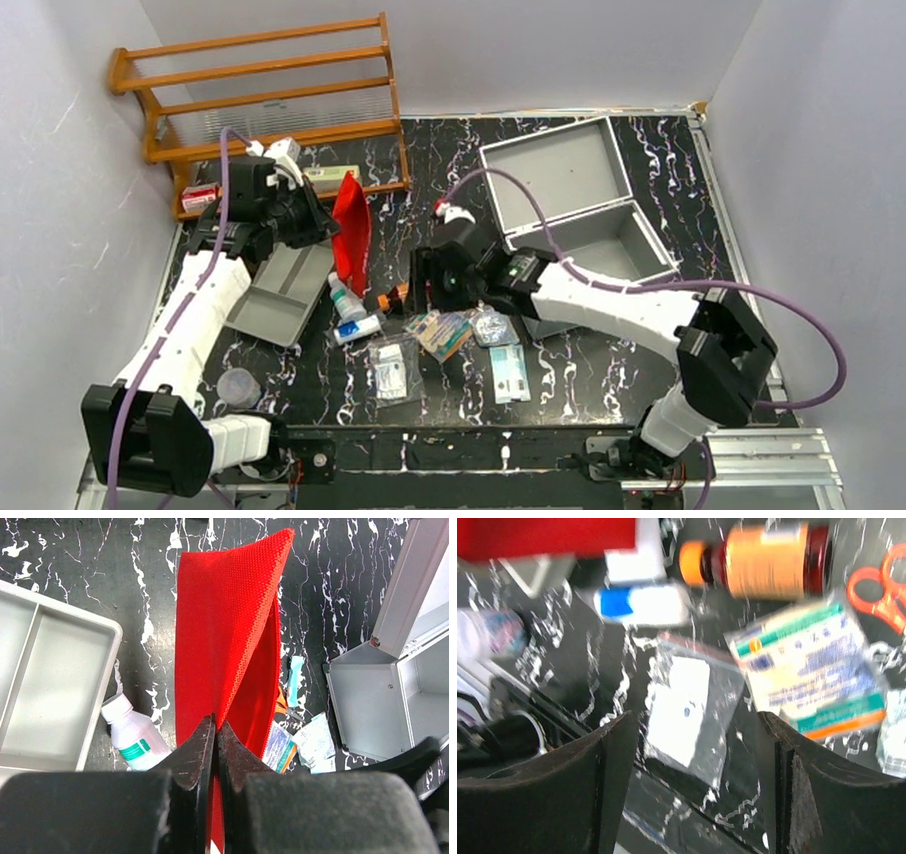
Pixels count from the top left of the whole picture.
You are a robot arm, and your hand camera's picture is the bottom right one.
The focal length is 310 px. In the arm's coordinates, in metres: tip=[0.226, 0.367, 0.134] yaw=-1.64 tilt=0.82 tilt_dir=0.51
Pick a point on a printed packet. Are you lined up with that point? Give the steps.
Printed packet: at (812, 666)
Spot straight below the gripper: (767, 678)
Offset right in the image ≈ 0.032 m
Offset up in the image ≈ 0.012 m
Image right, in the arm's axes = (cos(yaw), sin(yaw)) = (cos(-1.64), sin(-1.64)) = (-0.069, -0.998)
Image up, in the arm's axes = (-sin(yaw), cos(yaw)) = (0.998, -0.069)
Move = offset right × image right + offset up × image up = 0.032 × (-0.069, -0.998) + 0.012 × (0.998, -0.069) = (0.010, -0.033) m
Goal = tip + move = (0.226, 0.367) + (0.010, -0.033) = (0.236, 0.334) m
Distance to move = √(0.010² + (-0.033)²) = 0.034 m
Lined up (within 0.02 m)? 0.034 ≥ 0.02, so no
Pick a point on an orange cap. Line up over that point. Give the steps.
Orange cap: at (692, 563)
Spot straight below the gripper: (767, 678)
Offset right in the image ≈ -0.049 m
Offset up in the image ≈ 0.081 m
Image right, in the arm's axes = (cos(yaw), sin(yaw)) = (cos(-1.64), sin(-1.64)) = (-0.069, -0.998)
Image up, in the arm's axes = (-sin(yaw), cos(yaw)) = (0.998, -0.069)
Move = offset right × image right + offset up × image up = -0.049 × (-0.069, -0.998) + 0.081 × (0.998, -0.069) = (0.084, 0.043) m
Goal = tip + move = (0.226, 0.367) + (0.084, 0.043) = (0.310, 0.410) m
Distance to move = √(0.084² + 0.043²) = 0.094 m
Lined up before moving (within 0.02 m)? 0.094 ≥ 0.02, so no
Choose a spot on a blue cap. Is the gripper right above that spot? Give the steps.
Blue cap: at (616, 602)
Spot straight below the gripper: (767, 678)
Offset right in the image ≈ -0.123 m
Offset up in the image ≈ 0.055 m
Image right, in the arm's axes = (cos(yaw), sin(yaw)) = (cos(-1.64), sin(-1.64)) = (-0.069, -0.998)
Image up, in the arm's axes = (-sin(yaw), cos(yaw)) = (0.998, -0.069)
Move = offset right × image right + offset up × image up = -0.123 × (-0.069, -0.998) + 0.055 × (0.998, -0.069) = (0.063, 0.119) m
Goal = tip + move = (0.226, 0.367) + (0.063, 0.119) = (0.289, 0.486) m
Distance to move = √(0.063² + 0.119²) = 0.135 m
Lined up (within 0.02 m)? 0.135 ≥ 0.02, so no
